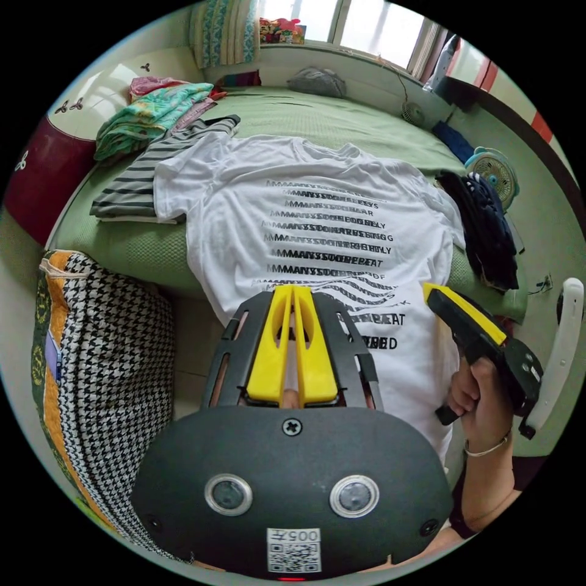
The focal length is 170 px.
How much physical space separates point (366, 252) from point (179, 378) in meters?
0.749

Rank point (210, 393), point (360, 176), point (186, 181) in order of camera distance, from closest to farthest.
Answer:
point (210, 393) → point (186, 181) → point (360, 176)

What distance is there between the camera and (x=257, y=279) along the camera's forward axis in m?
0.243

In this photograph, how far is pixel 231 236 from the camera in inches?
9.67

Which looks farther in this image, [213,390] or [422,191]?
[422,191]

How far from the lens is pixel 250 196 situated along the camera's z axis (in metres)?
0.262

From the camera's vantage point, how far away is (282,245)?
0.815ft

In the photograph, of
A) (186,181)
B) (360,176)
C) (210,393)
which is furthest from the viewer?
(360,176)

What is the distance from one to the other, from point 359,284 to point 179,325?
667 millimetres

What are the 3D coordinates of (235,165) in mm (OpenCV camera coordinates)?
(-119, -261, 264)

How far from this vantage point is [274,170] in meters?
0.274

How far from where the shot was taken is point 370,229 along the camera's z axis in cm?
26.1

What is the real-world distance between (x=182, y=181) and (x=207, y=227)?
12.4 cm

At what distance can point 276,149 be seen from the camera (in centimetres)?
29.3

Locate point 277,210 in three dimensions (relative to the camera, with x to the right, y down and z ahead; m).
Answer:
(-0.031, -0.144, 0.260)

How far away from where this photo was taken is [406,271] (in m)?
0.251

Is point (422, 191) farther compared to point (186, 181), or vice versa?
point (422, 191)

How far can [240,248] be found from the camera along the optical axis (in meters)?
0.245

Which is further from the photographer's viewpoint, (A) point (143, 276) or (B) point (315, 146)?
(B) point (315, 146)

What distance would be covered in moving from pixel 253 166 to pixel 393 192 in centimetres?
30.2

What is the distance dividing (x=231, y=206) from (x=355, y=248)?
218 millimetres

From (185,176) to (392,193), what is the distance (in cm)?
42.8

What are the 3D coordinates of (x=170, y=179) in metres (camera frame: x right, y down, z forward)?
(-0.238, -0.223, 0.223)
